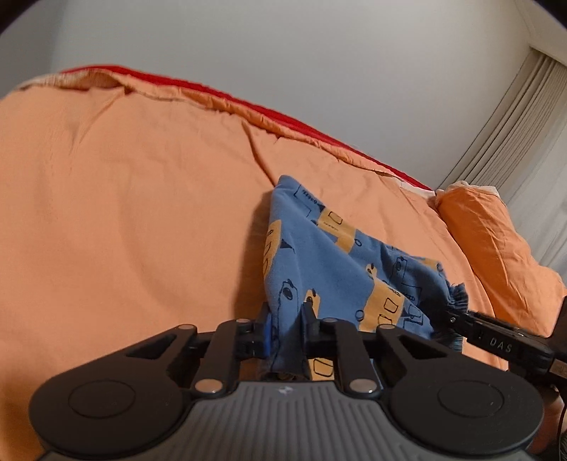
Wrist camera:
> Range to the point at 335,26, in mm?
1013 mm
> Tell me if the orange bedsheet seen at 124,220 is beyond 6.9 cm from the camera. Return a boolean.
True
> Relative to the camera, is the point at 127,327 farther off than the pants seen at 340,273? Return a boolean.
False
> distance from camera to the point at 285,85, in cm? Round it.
124 cm
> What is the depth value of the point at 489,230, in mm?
482 mm
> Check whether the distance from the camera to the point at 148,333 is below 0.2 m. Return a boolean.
True
